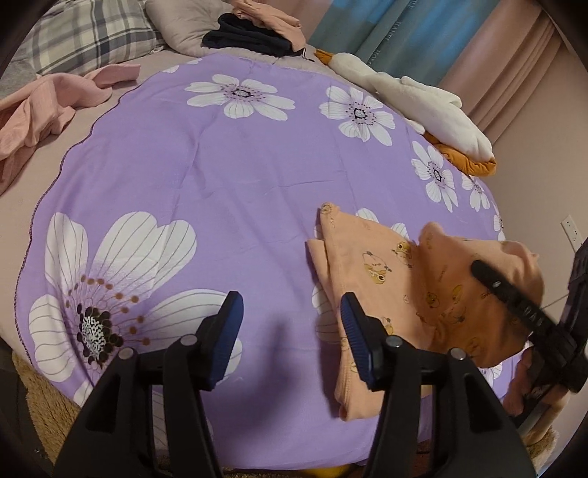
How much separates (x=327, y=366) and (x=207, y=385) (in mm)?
141

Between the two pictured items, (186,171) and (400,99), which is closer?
(186,171)

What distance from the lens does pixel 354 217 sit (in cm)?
28.1

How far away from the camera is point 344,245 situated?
0.791ft

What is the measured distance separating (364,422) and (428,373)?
0.15m

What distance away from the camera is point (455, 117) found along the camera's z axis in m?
0.55

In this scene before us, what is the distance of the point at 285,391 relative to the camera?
0.488 ft

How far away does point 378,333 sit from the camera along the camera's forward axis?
3.30 inches

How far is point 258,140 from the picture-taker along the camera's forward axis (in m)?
0.32

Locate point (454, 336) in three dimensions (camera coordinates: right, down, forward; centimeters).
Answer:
(17.5, 10.6, 18.6)

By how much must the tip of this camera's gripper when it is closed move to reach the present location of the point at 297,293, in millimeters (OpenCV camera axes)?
(3, 14, 74)

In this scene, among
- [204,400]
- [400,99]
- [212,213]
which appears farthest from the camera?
[400,99]

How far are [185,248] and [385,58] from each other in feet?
4.86

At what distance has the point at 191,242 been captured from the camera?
0.614ft

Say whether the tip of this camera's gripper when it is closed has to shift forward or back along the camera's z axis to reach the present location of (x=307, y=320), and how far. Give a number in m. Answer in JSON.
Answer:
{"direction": "forward", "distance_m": 0.062}

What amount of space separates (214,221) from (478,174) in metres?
0.91

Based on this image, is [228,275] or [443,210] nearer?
[228,275]

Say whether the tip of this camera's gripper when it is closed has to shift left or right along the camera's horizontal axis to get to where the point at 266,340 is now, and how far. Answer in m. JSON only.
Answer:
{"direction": "left", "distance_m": 0.023}

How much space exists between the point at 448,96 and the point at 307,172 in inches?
27.57

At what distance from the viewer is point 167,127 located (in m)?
0.26

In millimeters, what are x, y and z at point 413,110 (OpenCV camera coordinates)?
(430, -469, 638)

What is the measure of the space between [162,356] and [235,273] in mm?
123

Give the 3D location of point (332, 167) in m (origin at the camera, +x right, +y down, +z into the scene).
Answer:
(0.063, -0.124, 0.367)

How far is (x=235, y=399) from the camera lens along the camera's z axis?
0.431 ft

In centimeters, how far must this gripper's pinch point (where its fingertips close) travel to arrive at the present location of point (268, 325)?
6.2

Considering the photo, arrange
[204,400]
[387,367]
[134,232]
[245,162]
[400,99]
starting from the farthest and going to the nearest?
[400,99] → [245,162] → [134,232] → [204,400] → [387,367]

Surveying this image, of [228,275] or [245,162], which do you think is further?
[245,162]
